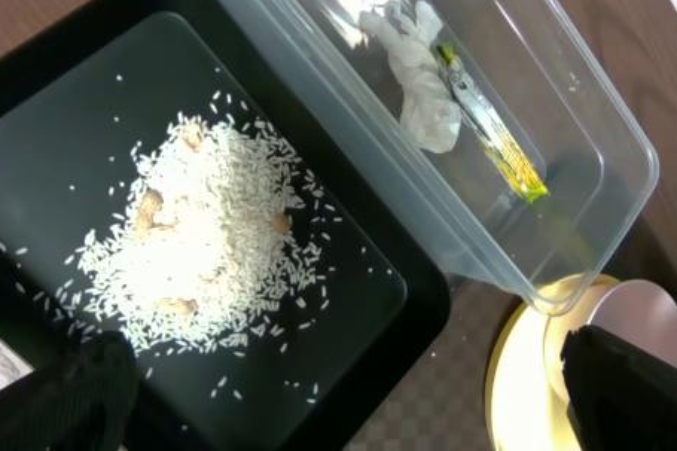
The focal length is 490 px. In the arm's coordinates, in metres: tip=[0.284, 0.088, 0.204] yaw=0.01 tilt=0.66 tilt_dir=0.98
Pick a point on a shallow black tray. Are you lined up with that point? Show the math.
Shallow black tray: pixel (20, 136)
Where the gripper would land if lowered vertically: (200, 263)
Error right in the image: about -0.096 m
Error up in the image: about 0.070 m
Image right, in the arm's axes = (cos(yaw), sin(yaw)) = (cos(0.01), sin(0.01)) = (1.000, 0.010)
Image up, in the arm's axes = (-sin(yaw), cos(yaw)) = (-0.010, 1.000)
Move = error right * image right + error up * image up = -0.096 * (1.000, 0.010) + 0.070 * (-0.010, 1.000) = (-0.097, 0.069) m
New position = tip + move = (0.284, 0.088) + (-0.097, 0.069) = (0.187, 0.157) m
Length of the move = sqrt((-0.097)^2 + 0.069^2) = 0.119 m
Lined up (within 0.02 m)? 0.119 >= 0.02, so no
